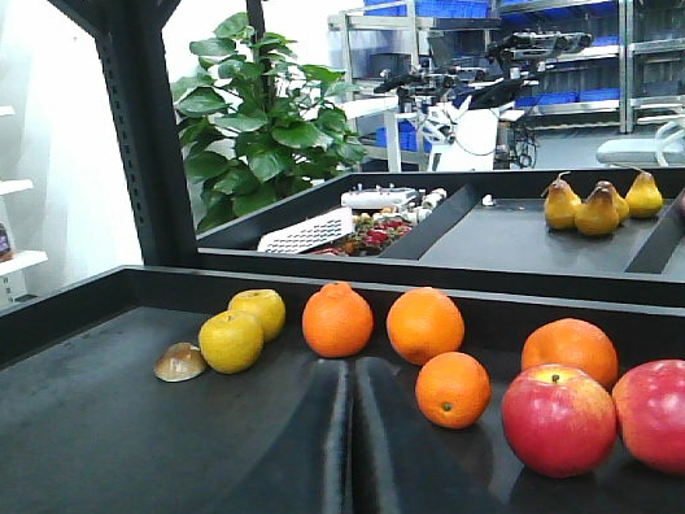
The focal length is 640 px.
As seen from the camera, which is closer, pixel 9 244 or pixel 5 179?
pixel 9 244

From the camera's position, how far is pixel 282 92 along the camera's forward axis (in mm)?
2636

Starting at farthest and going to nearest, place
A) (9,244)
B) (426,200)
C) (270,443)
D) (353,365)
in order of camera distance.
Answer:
(9,244), (426,200), (353,365), (270,443)

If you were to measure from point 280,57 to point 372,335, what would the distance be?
6.367 feet

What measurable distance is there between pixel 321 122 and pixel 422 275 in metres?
1.709

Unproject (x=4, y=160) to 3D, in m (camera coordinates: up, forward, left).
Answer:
(0.415, 2.800, 1.444)

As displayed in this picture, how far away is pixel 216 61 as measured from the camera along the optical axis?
101.99 inches

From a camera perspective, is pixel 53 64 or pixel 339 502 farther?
pixel 53 64

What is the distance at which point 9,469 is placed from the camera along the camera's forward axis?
2.191 feet

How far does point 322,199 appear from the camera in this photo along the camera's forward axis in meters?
1.625

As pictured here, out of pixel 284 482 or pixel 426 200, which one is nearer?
pixel 284 482

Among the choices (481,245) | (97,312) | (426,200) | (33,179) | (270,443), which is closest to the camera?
(270,443)

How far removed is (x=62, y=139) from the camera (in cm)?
256.7

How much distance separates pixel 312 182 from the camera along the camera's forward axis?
103.35 inches

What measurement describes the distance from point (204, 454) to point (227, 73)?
2105 mm

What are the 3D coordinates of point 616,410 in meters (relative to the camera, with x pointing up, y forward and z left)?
(-0.130, 0.549, -0.231)

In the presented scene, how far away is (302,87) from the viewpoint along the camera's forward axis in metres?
2.603

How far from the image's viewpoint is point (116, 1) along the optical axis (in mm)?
996

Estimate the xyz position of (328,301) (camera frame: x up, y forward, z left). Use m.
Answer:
(-0.057, 0.818, 0.017)

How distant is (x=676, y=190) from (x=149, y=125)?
1043 millimetres

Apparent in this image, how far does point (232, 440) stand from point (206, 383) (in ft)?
0.471

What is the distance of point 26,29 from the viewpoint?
8.335 ft

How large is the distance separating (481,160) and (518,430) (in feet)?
9.365
